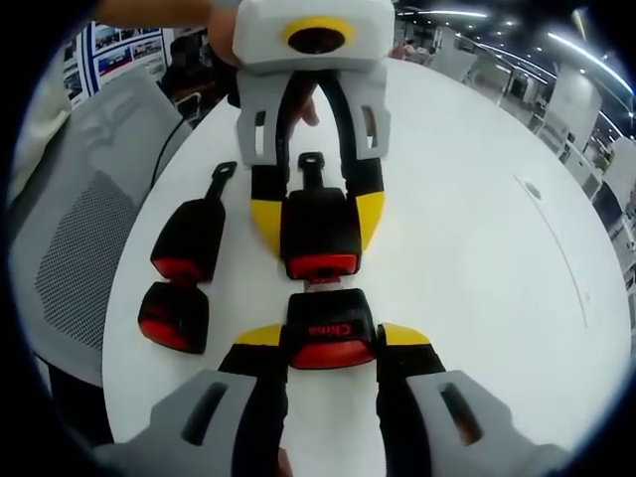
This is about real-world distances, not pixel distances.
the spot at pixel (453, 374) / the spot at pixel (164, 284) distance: 17.7 centimetres.
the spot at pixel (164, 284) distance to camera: 11.9 centimetres.
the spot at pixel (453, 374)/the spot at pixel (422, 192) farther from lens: The spot at pixel (422, 192).
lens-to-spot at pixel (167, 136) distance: 26.3 centimetres.
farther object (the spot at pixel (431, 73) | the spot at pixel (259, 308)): The spot at pixel (431, 73).
